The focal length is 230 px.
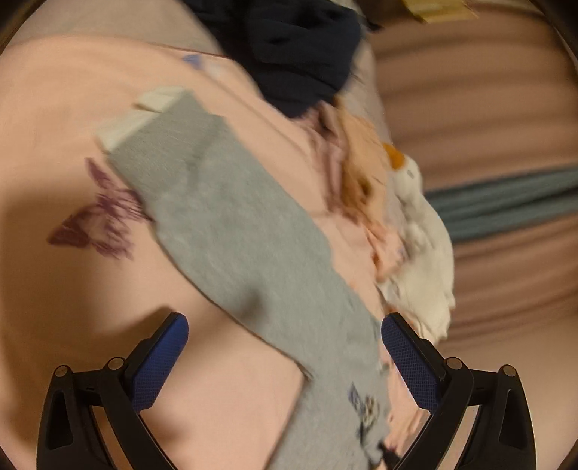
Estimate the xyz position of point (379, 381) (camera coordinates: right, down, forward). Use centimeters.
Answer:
(19.9, 31.6, 40.1)

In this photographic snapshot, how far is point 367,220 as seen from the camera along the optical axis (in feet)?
1.28

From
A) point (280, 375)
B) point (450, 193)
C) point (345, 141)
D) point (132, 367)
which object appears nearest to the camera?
point (132, 367)

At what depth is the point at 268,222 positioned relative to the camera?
0.613 ft

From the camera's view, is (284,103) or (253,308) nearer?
(253,308)

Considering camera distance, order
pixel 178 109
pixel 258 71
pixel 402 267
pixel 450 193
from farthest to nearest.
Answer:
pixel 450 193 → pixel 402 267 → pixel 258 71 → pixel 178 109

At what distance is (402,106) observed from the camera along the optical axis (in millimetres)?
999

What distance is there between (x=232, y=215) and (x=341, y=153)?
23.5 cm

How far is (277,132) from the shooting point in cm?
24.2

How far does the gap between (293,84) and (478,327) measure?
1934 millimetres

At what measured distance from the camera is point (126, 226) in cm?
9.8

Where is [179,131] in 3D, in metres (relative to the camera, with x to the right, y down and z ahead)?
(-0.069, -0.067, 0.125)

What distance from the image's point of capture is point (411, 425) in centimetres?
66.9

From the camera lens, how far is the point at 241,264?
154 mm

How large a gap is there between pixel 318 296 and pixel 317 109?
272 mm

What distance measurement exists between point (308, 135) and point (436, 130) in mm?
1077

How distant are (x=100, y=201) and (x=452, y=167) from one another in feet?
4.56

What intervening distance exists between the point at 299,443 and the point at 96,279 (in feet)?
0.72

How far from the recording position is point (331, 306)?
0.883 ft

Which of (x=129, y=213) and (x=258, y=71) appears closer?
(x=129, y=213)

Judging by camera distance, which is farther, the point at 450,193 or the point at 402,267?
the point at 450,193

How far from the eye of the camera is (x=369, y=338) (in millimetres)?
368

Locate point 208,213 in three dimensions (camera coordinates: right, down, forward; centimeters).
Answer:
(-5.1, -1.4, 13.9)
